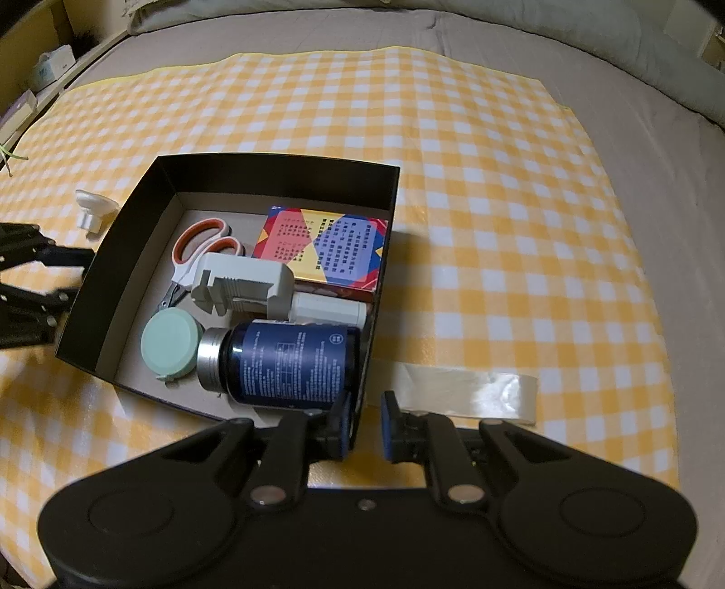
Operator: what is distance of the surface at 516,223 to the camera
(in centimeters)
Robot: 27.9 centimeters
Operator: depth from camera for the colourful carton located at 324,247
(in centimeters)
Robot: 22.4 centimeters
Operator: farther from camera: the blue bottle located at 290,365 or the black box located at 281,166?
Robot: the black box
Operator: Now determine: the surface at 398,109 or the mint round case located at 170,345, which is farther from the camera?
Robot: the surface at 398,109
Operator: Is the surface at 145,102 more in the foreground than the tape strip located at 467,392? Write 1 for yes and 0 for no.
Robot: 0
